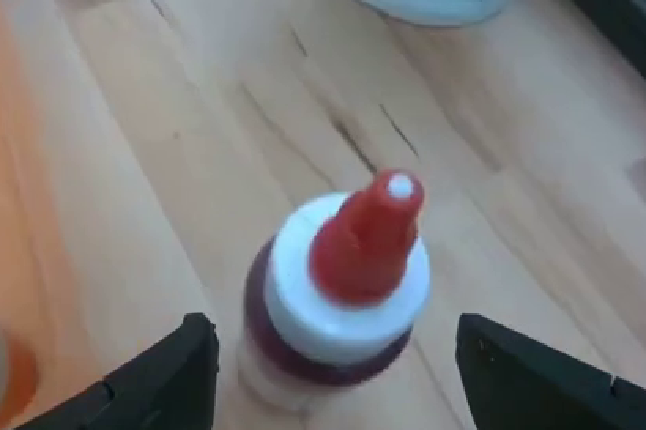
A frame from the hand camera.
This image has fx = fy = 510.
What distance is the red-capped food coloring bottle @ 339,281 from the camera at (millimetres)? 78 millimeters.
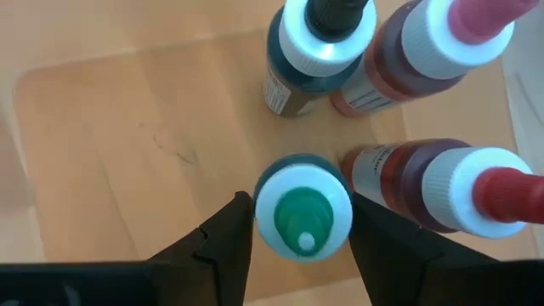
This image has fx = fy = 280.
What distance is the bottle @ 321,29 from the camera at (millimetres)? 77 millimeters.
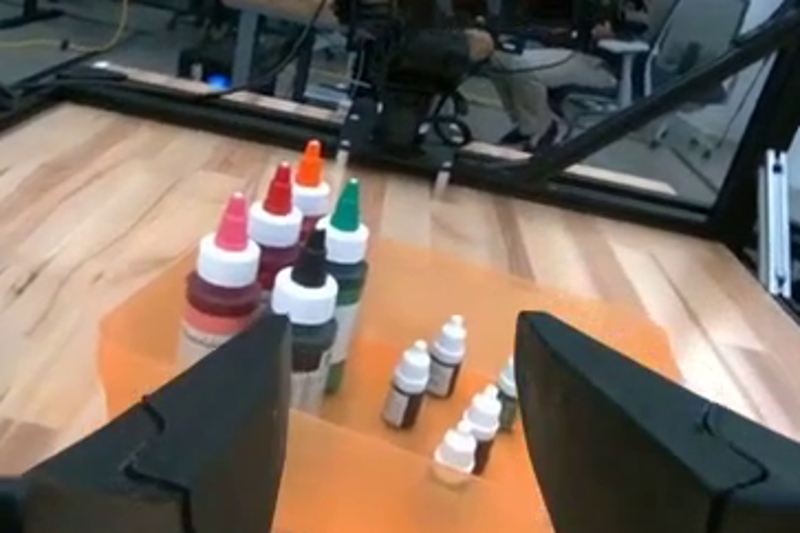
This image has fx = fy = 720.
What distance is the cap @ 450,349 from the camera at (millimetres)? 415 millimeters.
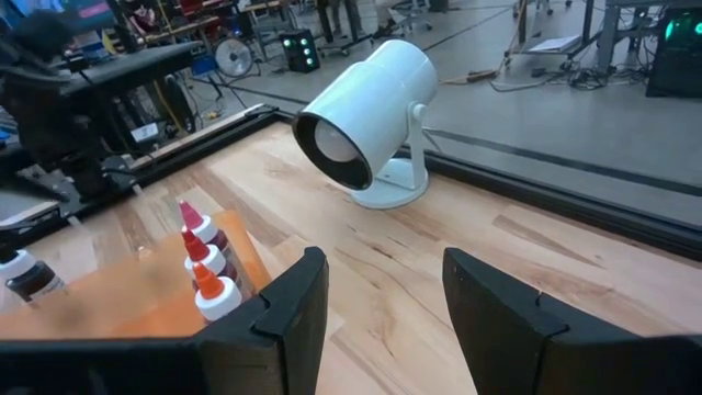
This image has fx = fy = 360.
What distance is the dark bottle @ 27,274 from the camera at (millimetres)? 349 millimeters.
